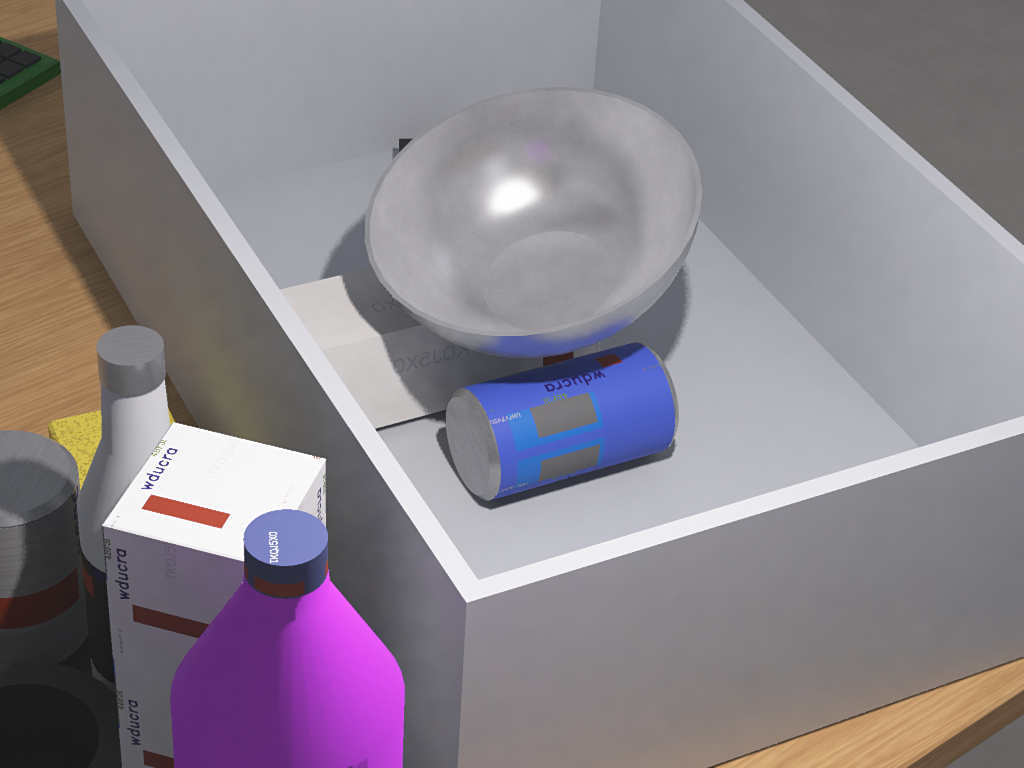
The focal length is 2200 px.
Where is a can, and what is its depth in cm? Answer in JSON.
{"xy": [561, 420], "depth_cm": 123.9}
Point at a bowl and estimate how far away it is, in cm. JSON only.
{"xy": [535, 220], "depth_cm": 132.4}
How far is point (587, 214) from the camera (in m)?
1.318
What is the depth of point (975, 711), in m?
1.162
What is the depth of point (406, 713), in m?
1.076
